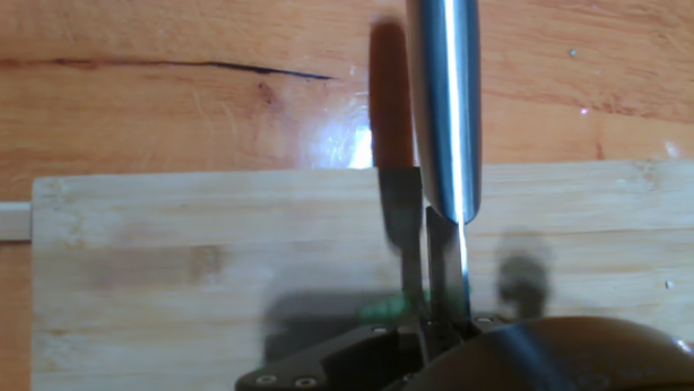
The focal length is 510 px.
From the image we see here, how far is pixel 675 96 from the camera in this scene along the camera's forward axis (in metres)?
0.282

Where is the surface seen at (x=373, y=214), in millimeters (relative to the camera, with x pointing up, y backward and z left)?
(-9, -255, -13)

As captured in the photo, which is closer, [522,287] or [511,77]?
[522,287]

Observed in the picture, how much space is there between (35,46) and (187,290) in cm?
15.4

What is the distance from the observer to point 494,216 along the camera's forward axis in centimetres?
25.7

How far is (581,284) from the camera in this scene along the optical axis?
0.256m

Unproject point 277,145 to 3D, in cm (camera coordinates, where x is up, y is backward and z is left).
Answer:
(2.7, -27.4, 3.7)

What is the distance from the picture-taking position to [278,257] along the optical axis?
252 millimetres

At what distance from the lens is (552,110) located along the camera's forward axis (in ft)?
0.918

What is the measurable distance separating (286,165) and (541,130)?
14.0cm

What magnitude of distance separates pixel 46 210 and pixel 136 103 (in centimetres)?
6.9

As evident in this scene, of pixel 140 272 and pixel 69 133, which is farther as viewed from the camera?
pixel 69 133

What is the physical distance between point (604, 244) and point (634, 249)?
0.016m

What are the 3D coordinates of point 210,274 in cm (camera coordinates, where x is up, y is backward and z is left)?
(-3.8, -25.1, 6.7)

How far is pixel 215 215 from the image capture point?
0.252 m

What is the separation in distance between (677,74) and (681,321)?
0.135m

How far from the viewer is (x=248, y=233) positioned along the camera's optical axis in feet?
0.829

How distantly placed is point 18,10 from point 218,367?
0.215 metres

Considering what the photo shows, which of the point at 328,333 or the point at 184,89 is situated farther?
the point at 184,89

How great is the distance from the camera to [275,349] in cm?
25.0

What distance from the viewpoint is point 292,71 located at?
27.6cm
